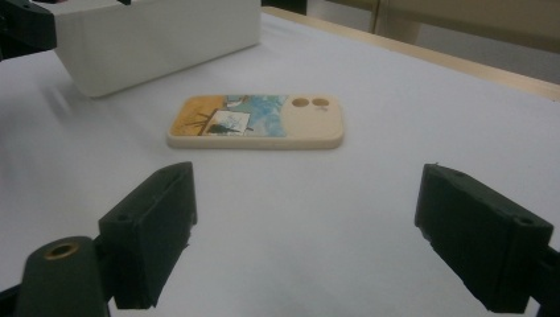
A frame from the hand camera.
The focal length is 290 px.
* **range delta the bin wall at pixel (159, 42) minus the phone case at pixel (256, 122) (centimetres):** 7.2
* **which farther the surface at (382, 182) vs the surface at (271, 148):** surface at (271, 148)
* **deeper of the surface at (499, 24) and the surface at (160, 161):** surface at (499, 24)
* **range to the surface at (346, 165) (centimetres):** 24.4
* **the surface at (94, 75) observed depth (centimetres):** 32.6
